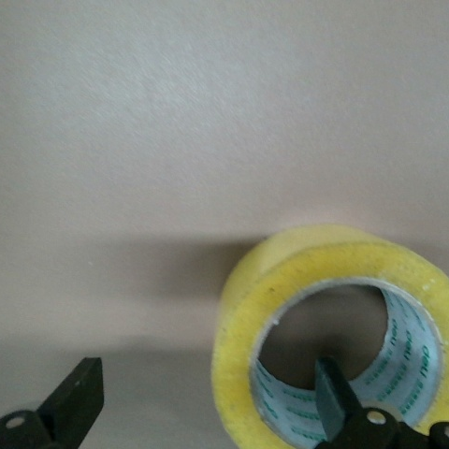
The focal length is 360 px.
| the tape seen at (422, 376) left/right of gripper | Right. |
